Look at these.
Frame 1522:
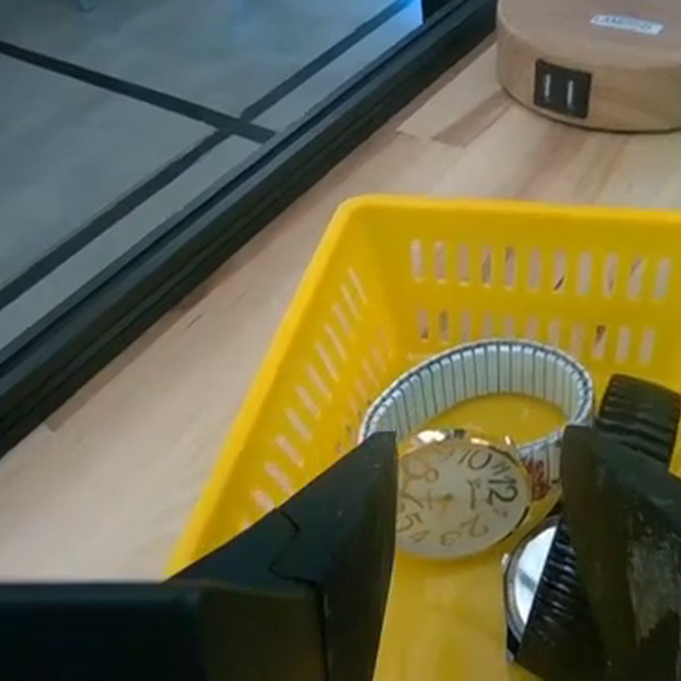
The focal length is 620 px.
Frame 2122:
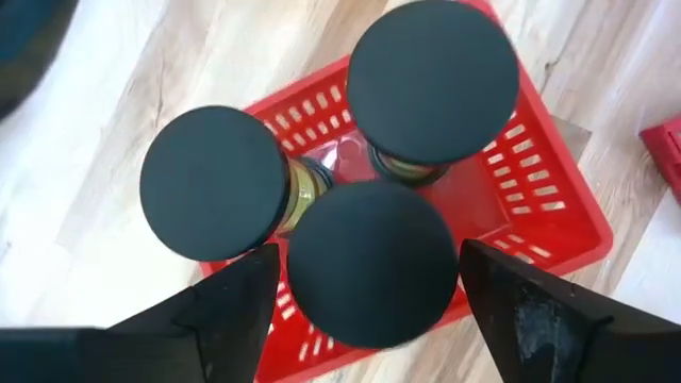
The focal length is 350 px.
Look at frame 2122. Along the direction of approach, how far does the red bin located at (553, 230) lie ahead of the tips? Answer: 3.6 centimeters
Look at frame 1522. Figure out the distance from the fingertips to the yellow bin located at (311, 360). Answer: 6.4 centimeters
